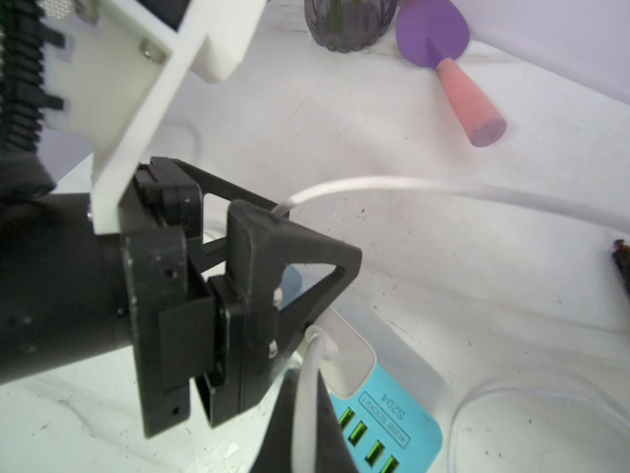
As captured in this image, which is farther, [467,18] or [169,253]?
[467,18]

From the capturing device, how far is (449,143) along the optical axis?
0.253m

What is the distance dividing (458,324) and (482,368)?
29mm

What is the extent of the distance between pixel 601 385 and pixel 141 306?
0.869 feet

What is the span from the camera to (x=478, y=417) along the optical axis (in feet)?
0.599

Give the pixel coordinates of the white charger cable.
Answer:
(306,393)

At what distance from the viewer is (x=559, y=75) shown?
26.6cm

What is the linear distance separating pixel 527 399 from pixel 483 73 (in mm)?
270

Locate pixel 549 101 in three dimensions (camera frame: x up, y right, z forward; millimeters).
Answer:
(116, 214, 255)

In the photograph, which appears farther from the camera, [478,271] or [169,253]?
[478,271]

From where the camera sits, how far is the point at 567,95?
0.255 meters

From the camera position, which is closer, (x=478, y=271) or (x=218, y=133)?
(x=478, y=271)

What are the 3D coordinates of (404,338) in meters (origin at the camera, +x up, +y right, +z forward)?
(-0.070, 0.066, 0.203)

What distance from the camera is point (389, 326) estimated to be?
0.207 metres

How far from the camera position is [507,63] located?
275 mm

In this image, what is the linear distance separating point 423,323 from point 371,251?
64 millimetres

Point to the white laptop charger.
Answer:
(348, 356)

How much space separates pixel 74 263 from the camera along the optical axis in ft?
0.246

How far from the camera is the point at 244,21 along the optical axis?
0.282 ft
